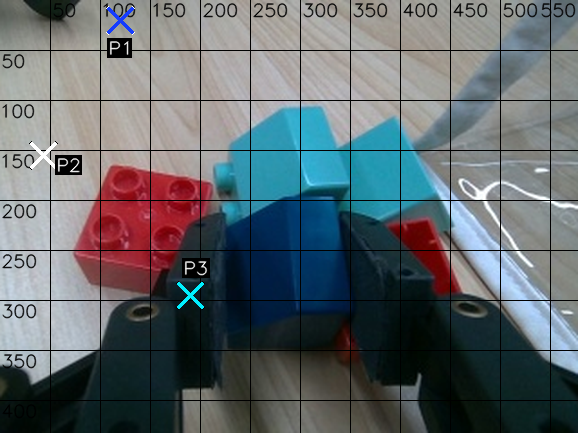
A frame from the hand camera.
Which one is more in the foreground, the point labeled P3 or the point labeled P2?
point labeled P3
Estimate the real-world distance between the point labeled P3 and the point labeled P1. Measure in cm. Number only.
16.7
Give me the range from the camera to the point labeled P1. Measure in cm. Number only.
17.9
